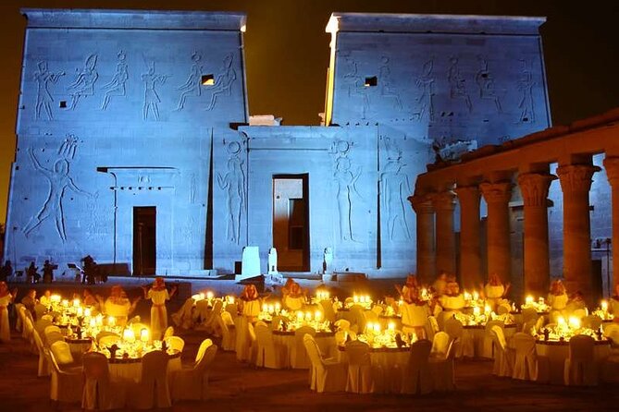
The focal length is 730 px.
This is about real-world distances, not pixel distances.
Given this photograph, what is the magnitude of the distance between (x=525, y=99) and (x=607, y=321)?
20.8 m

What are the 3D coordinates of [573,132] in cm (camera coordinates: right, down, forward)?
(587, -164, 1625)

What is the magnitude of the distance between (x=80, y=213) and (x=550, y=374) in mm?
24438

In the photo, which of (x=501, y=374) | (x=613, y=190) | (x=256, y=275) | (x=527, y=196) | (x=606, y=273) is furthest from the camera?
(x=256, y=275)

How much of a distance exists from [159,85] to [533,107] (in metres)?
16.6

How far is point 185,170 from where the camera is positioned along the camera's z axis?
3186 centimetres

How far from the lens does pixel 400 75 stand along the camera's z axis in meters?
32.3

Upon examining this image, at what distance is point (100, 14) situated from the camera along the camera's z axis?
31984 mm

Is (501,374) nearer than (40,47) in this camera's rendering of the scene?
Yes

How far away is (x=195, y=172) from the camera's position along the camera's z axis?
3184cm

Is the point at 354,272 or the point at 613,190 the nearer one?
the point at 613,190

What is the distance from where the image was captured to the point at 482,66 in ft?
107

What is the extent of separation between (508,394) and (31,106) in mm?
27162

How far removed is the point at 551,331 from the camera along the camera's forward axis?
37.3ft

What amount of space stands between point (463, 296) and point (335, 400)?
19.9 ft

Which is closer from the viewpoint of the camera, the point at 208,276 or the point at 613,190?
the point at 613,190

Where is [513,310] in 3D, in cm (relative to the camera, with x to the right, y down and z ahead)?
(420, 217, 1505)

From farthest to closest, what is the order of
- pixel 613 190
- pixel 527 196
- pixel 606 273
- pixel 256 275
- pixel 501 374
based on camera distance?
1. pixel 256 275
2. pixel 606 273
3. pixel 527 196
4. pixel 613 190
5. pixel 501 374

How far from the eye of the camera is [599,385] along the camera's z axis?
1080 cm

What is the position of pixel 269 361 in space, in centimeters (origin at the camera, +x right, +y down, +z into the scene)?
(-68, 268, 1257)

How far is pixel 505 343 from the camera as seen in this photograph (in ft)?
38.2

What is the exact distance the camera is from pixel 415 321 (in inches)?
473

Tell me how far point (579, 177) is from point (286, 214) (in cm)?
3001
